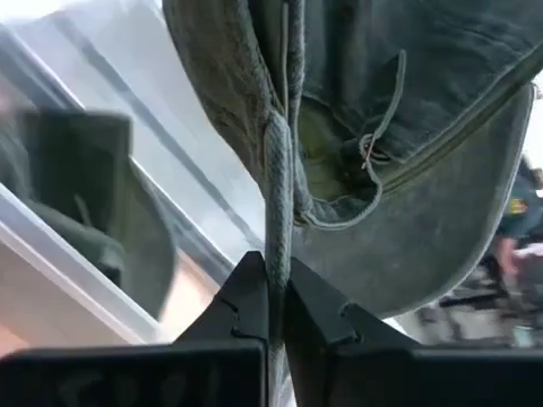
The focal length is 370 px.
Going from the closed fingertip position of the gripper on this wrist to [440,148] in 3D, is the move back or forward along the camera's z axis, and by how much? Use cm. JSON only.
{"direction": "forward", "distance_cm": 6.1}

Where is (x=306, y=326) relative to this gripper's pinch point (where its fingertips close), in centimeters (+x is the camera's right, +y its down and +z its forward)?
(0.5, 0.4, -3.6)

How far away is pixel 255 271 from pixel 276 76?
0.047 meters

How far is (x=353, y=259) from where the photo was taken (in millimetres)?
177

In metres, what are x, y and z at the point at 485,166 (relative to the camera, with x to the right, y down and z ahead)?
(0.095, -0.016, 0.171)

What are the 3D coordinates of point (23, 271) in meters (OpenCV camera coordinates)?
(-0.184, 0.051, 0.256)

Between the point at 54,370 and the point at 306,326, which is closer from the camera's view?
the point at 54,370

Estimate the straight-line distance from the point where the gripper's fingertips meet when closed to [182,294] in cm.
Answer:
29.5

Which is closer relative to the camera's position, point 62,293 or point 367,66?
point 367,66

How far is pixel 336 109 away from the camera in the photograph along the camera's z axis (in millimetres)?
176

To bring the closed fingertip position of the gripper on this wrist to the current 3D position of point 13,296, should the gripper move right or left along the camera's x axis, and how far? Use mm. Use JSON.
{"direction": "left", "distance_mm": 186}

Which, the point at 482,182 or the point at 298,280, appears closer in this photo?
the point at 298,280

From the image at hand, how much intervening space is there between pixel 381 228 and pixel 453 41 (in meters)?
0.091

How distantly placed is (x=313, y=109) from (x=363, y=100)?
0.079 ft

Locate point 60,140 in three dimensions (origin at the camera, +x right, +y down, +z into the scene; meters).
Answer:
(-0.169, -0.051, 0.281)

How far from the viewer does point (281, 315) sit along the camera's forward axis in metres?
0.089

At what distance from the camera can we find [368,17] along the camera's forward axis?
169 mm

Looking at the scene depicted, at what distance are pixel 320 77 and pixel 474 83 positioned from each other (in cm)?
6.7

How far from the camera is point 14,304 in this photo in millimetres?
244

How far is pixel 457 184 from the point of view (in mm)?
174

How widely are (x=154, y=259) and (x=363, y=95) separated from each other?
256 mm

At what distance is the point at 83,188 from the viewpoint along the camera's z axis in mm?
286

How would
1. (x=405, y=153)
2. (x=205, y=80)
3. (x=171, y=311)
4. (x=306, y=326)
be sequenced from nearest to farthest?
(x=306, y=326) < (x=205, y=80) < (x=405, y=153) < (x=171, y=311)

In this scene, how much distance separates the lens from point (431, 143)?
0.166 metres

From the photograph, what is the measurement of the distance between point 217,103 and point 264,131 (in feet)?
0.083

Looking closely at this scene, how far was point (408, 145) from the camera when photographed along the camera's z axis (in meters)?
0.168

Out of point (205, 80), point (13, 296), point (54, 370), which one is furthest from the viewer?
point (13, 296)
